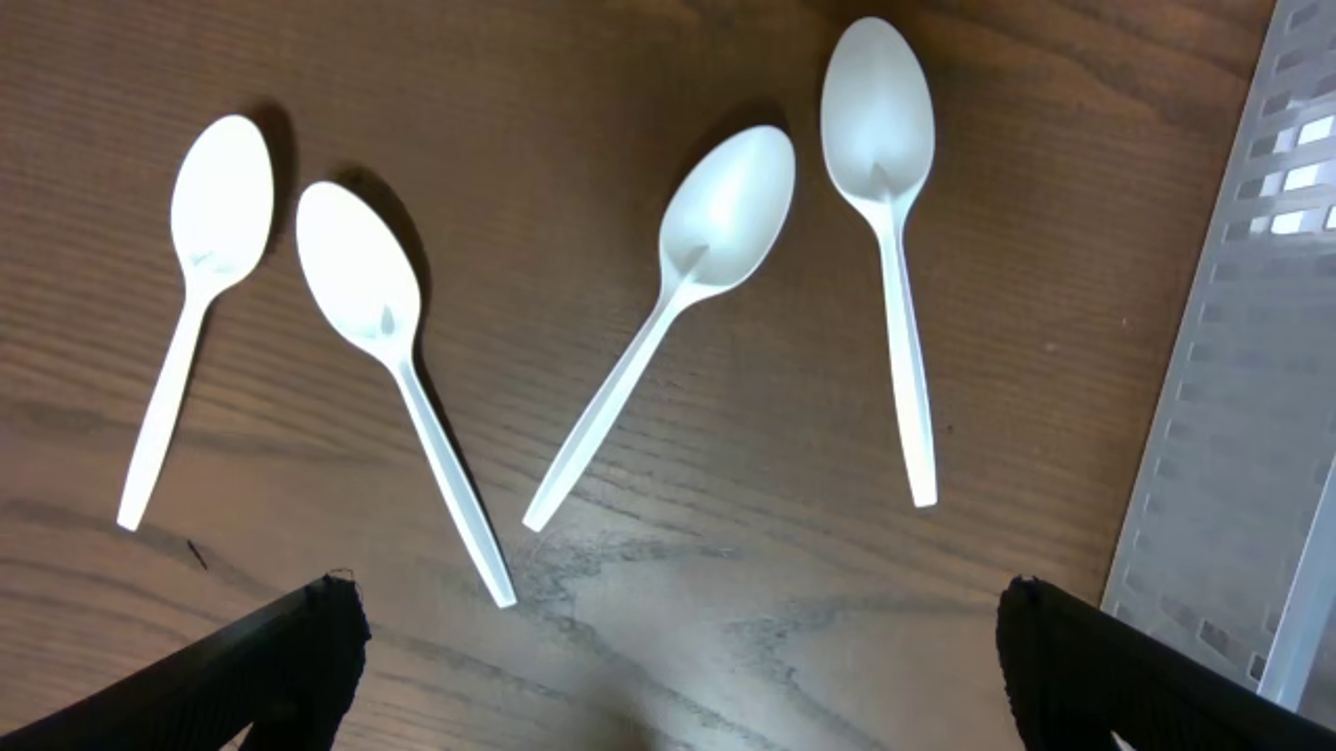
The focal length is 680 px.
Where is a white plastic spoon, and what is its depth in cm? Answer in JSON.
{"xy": [725, 211], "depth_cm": 23.0}
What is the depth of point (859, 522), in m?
0.25
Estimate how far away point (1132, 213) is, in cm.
23.4
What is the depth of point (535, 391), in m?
0.25
